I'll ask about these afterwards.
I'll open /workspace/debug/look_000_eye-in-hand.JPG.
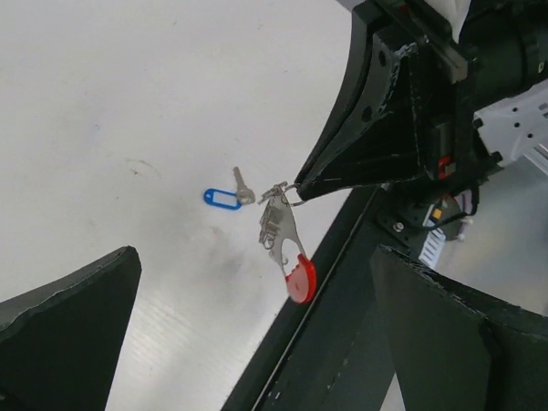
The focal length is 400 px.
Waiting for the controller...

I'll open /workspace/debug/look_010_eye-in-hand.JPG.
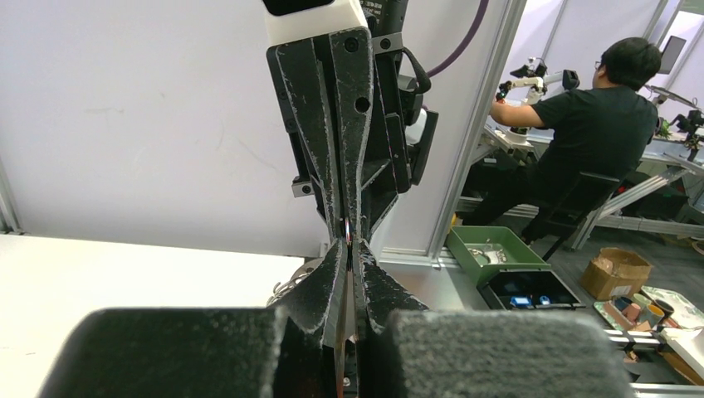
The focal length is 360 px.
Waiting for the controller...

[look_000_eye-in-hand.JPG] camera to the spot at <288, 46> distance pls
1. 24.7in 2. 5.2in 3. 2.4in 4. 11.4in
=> 1
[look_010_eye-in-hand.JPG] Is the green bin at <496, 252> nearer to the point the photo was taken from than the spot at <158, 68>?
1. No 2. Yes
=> 1
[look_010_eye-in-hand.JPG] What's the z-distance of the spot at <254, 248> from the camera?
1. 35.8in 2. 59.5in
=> 1
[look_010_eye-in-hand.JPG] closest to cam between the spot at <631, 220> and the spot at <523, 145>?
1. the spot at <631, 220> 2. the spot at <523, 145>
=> 2
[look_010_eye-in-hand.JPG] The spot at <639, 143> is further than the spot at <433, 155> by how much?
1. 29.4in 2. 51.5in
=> 1
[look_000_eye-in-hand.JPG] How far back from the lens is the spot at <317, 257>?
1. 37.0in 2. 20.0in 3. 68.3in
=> 2
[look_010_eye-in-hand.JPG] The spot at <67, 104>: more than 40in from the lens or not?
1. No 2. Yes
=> 1
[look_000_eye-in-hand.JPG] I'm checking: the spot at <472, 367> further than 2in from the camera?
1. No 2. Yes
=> 2
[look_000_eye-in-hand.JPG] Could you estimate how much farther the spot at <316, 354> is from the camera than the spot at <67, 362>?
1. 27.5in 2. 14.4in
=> 2
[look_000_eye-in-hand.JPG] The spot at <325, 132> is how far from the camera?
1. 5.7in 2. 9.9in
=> 2
